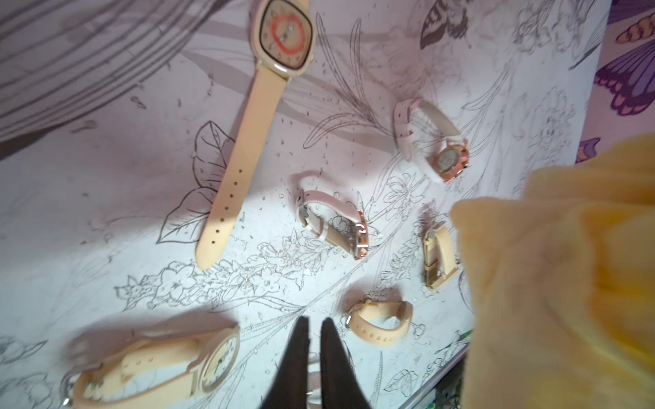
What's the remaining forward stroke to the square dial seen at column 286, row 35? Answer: Approx. 8.4 centimeters
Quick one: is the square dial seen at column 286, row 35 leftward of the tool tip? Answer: Yes
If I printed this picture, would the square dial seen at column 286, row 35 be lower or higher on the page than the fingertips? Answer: Higher
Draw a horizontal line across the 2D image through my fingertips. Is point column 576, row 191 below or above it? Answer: Above
